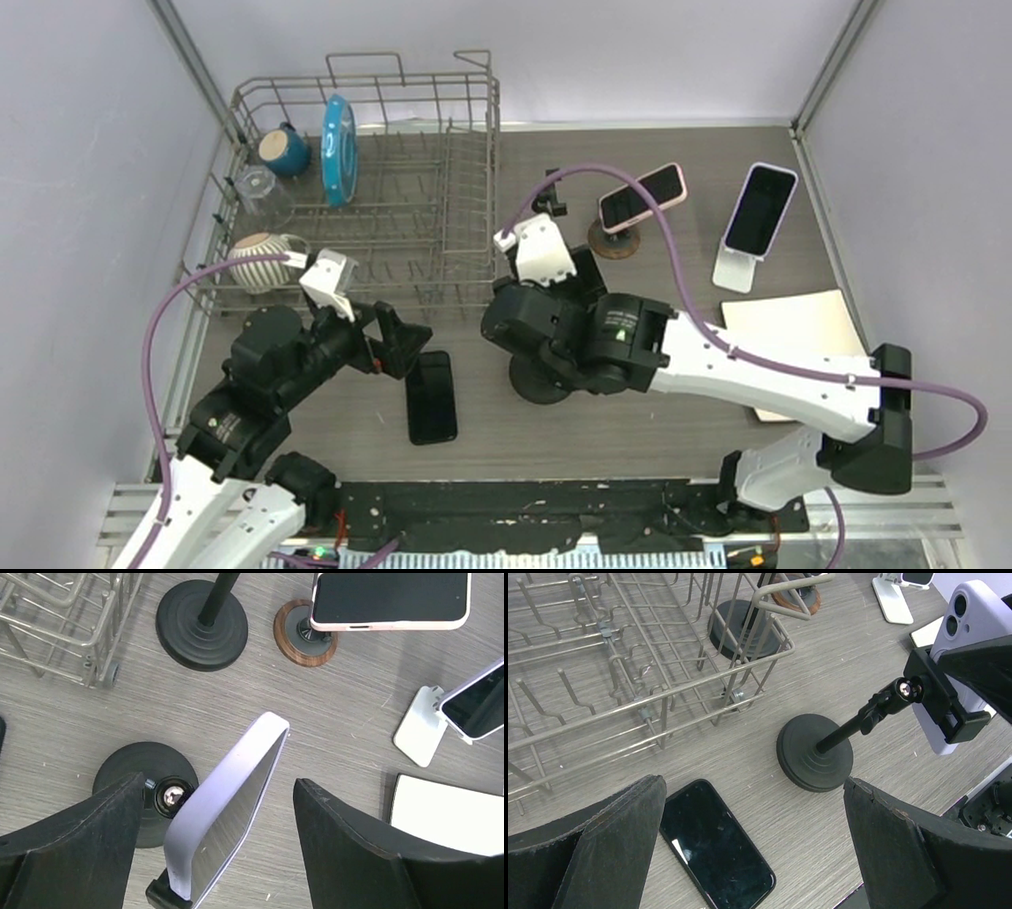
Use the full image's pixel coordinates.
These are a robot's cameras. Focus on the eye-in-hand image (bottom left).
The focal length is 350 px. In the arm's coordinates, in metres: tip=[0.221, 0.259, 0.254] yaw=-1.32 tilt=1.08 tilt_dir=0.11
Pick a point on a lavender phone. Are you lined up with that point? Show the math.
Lavender phone: at (227, 808)
Going straight down, the gripper lands at: (217, 787)
Error right in the picture ~ -0.001 m
Error up in the picture ~ -0.009 m
Picture right, in the arm's axes = (cos(yaw), sin(yaw)) = (cos(-1.32), sin(-1.32)) = (0.248, -0.969)
Picture up, in the arm's axes = (-sin(yaw), cos(yaw)) = (0.969, 0.248)
Move = error right * picture right + error up * picture up = -0.001 * (0.248, -0.969) + (-0.009) * (0.969, 0.248) = (-0.009, -0.001) m
New position = tip + move = (0.221, 0.259) + (-0.009, -0.001) = (0.212, 0.258) m
Length of the move = sqrt((-0.009)**2 + (-0.001)**2) = 0.009 m
Lined up (within 0.02 m)? 0.009 < 0.02, so yes
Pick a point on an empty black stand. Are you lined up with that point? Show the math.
Empty black stand: at (202, 637)
Going straight down, the gripper lands at: (217, 787)
Error right in the picture ~ 0.035 m, ignoring height (the point only appears left of the landing spot because of the viewpoint)
Error up in the picture ~ 0.187 m
Picture right, in the arm's axes = (cos(yaw), sin(yaw)) = (cos(-1.32), sin(-1.32)) = (0.248, -0.969)
Picture up, in the arm's axes = (-sin(yaw), cos(yaw)) = (0.969, 0.248)
Move = error right * picture right + error up * picture up = 0.035 * (0.248, -0.969) + 0.187 * (0.969, 0.248) = (0.190, 0.012) m
New position = tip + move = (0.221, 0.259) + (0.190, 0.012) = (0.411, 0.271) m
Length of the move = sqrt(0.190**2 + 0.012**2) = 0.190 m
Lined up (within 0.02 m)? 0.190 >= 0.02, so no
